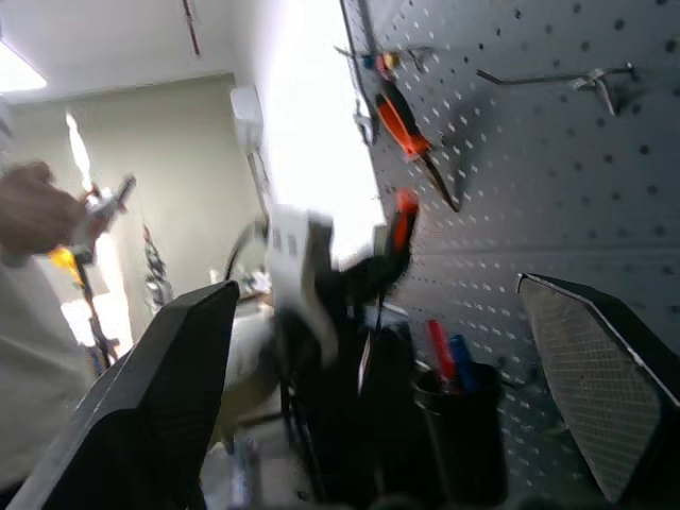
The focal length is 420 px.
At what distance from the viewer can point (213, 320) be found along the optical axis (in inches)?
3.43

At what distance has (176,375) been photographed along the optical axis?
0.229 feet

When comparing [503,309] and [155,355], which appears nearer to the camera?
[155,355]

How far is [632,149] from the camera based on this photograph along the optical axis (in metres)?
0.26

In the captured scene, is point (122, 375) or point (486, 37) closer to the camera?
point (122, 375)

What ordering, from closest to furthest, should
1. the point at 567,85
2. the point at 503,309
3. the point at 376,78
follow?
the point at 567,85 < the point at 503,309 < the point at 376,78

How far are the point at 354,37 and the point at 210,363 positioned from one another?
0.64m

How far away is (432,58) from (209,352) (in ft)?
1.45

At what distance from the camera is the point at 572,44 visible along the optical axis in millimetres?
277

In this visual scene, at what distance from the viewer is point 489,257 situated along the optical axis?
17.27 inches

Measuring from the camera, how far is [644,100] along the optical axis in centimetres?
24.2

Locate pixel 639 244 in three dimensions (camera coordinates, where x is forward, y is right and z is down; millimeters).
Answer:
(269, 196, -7)

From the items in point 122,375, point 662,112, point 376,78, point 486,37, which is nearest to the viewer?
point 122,375

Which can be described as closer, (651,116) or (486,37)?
(651,116)

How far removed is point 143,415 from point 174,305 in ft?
0.09

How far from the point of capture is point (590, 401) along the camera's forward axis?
0.257ft

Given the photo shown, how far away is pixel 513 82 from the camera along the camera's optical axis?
33.6cm

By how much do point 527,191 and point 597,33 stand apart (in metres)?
0.13

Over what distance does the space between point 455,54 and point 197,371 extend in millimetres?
416

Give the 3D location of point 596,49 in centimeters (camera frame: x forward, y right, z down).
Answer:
(26.1, 16.4, -13.0)

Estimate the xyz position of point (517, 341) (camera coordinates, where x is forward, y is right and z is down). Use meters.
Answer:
(0.424, 0.184, 0.087)

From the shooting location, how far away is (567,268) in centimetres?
33.2

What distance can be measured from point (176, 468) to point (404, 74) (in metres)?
0.52
